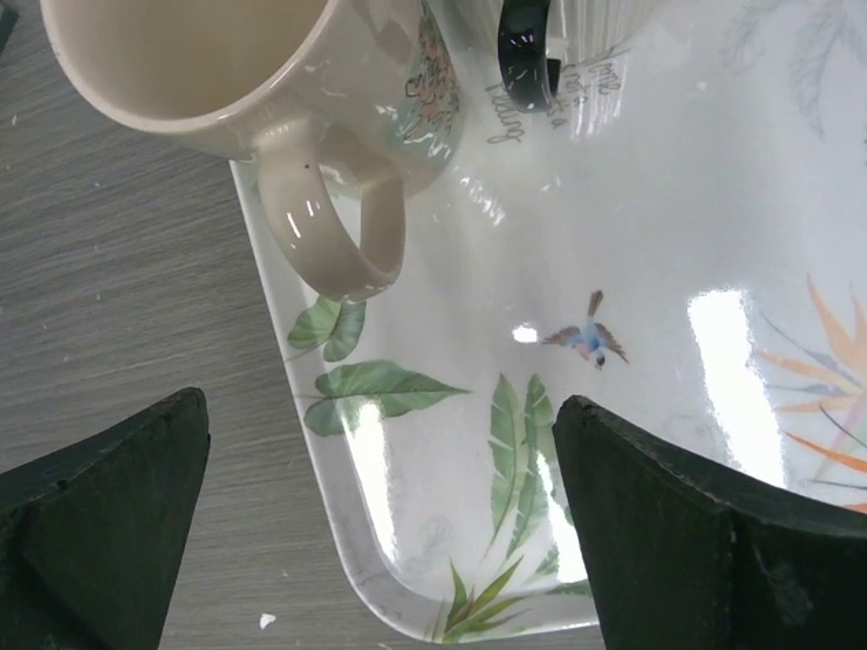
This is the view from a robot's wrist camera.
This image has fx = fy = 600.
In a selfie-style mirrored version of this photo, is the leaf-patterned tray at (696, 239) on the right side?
no

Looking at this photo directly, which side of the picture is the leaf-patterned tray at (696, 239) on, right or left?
right

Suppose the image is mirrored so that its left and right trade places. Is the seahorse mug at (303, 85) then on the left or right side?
right

